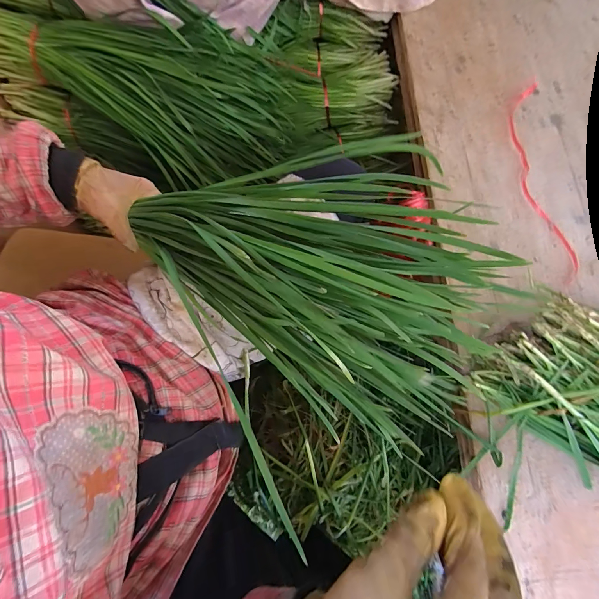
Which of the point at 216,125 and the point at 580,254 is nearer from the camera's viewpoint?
the point at 580,254

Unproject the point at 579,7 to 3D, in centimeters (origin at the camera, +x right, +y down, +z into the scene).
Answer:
(46.6, -48.6, 50.2)

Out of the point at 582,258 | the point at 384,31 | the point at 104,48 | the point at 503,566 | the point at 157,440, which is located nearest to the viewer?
the point at 503,566

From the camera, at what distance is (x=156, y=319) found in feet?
1.10

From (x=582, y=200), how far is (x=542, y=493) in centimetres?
36.5

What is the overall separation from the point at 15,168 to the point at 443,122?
51.0cm

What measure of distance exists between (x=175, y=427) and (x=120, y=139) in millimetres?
488

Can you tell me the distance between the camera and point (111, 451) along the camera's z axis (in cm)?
24.3

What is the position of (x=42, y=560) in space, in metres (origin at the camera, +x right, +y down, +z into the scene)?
(-0.142, 0.144, 0.166)

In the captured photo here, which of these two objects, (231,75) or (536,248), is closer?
(536,248)

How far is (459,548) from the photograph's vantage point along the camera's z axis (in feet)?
0.52

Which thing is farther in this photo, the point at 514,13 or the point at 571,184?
the point at 514,13

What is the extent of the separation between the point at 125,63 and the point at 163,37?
0.07m

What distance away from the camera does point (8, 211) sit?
0.33 m

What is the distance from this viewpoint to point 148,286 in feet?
1.20

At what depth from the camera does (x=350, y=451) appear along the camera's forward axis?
46.3 cm

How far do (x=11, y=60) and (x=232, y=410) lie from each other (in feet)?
2.03

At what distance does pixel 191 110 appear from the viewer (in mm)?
468

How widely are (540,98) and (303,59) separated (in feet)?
1.30

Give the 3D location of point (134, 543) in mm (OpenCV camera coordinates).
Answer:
(-147, 217, 268)

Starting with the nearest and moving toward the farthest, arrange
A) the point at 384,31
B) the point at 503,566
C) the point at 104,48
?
the point at 503,566 → the point at 104,48 → the point at 384,31

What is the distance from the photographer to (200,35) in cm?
44.7

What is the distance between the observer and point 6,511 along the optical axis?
163 millimetres
